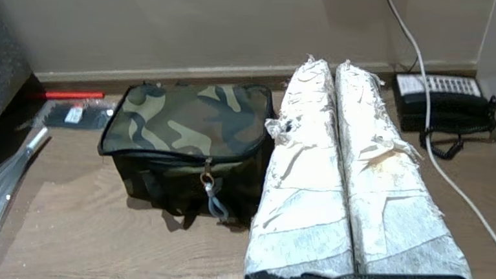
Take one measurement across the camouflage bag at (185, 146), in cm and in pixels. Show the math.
Real span ≈ 25.8 cm
Edge pixels: (184, 215), (187, 87)
Apparent span = √((187 − 184)² + (215 − 87)²) = 128 px
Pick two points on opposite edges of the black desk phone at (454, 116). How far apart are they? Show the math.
Real span ≈ 21.1 cm
Edge pixels: (399, 115), (494, 118)
Apparent span = √((494 − 399)² + (118 − 115)²) = 95 px
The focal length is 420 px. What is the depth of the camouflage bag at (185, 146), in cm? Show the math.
Distance = focal length × real span ÷ apparent span = 420 × 25.8 ÷ 128 = 84.7 cm
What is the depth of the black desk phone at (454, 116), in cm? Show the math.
Distance = focal length × real span ÷ apparent span = 420 × 21.1 ÷ 95 = 93.3 cm
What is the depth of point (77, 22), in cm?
98.9
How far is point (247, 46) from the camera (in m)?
1.025
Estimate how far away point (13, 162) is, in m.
0.946
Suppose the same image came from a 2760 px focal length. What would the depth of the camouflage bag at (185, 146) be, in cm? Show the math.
Distance = focal length × real span ÷ apparent span = 2760 × 25.8 ÷ 128 = 556.3 cm
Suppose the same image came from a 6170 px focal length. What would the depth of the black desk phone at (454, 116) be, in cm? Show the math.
Distance = focal length × real span ÷ apparent span = 6170 × 21.1 ÷ 95 = 1370.4 cm
